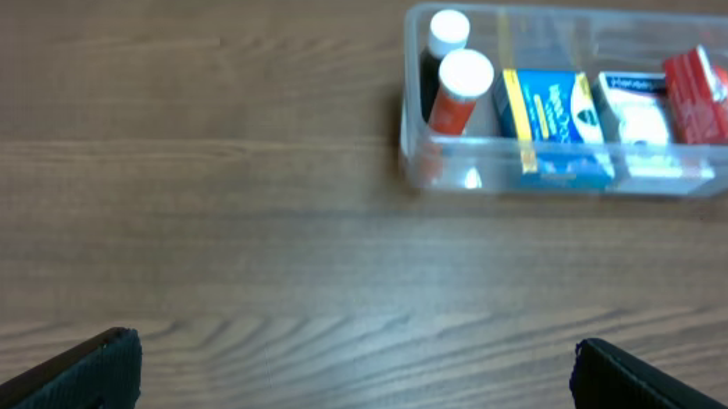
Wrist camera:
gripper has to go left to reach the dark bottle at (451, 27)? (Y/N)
N
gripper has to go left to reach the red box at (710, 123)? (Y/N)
N
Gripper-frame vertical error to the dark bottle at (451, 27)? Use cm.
In the gripper frame, the vertical correction needed to align with the dark bottle at (451, 27) is 3.6 centimeters up.
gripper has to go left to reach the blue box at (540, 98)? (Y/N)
N
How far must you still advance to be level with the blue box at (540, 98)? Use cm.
Projected onto the approach axis, the distance from the fingertips to the blue box at (540, 98) comes to 33.7 centimeters.
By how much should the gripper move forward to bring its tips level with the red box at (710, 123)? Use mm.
The remaining forward travel before the fingers are even with the red box at (710, 123) is 281 millimeters.
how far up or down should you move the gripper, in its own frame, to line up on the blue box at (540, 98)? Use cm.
The up/down offset of the blue box at (540, 98) from the tool axis, in gripper coordinates, is 3.0 centimeters down.
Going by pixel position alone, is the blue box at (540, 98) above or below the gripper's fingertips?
The blue box at (540, 98) appears above the gripper's fingertips in the photo.
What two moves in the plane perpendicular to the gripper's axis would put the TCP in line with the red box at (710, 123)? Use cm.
To line the gripper up with the red box at (710, 123) in its own frame, it should move 28.8 centimeters right and 3.5 centimeters down.
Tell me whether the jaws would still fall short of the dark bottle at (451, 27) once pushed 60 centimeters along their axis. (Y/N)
N
